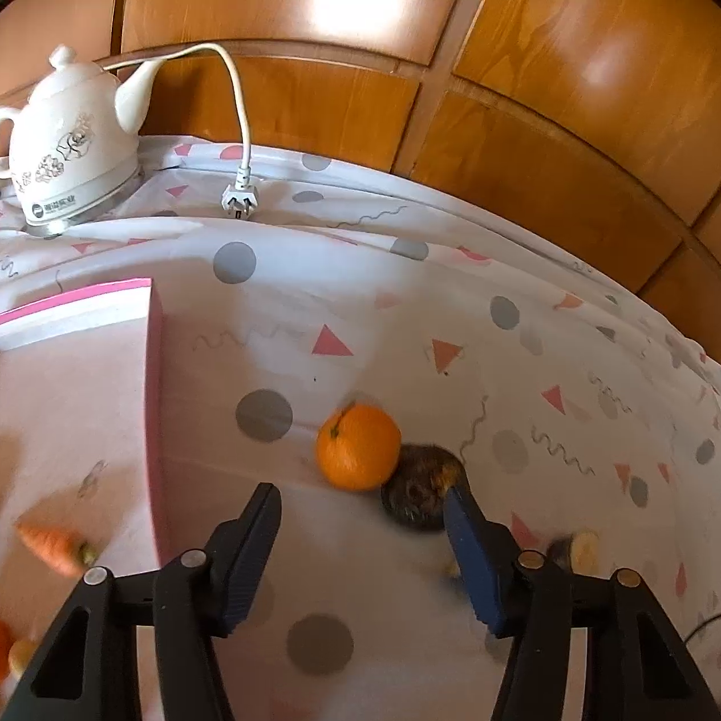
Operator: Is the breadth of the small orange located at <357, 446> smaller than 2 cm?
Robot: no
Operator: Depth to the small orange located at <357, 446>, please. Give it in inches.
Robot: 6.0 in, roughly.
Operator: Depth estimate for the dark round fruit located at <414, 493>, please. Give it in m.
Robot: 0.161 m, roughly.
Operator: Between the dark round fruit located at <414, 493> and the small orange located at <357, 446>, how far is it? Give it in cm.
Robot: My estimate is 3.7 cm.
